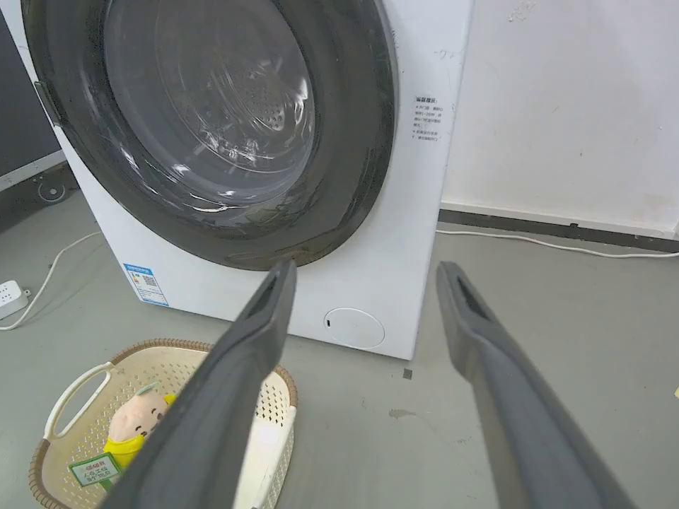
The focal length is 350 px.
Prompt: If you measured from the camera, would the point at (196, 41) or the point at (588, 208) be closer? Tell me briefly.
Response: The closer one is the point at (196, 41).

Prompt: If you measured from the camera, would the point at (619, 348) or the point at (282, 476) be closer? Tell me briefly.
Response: The closer one is the point at (282, 476).

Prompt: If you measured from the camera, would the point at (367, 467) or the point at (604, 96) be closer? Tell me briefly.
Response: The closer one is the point at (367, 467).

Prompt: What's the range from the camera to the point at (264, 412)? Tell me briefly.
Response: Depth: 57.6 cm.

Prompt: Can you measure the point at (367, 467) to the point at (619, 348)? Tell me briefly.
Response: I'd say 56.4 cm.

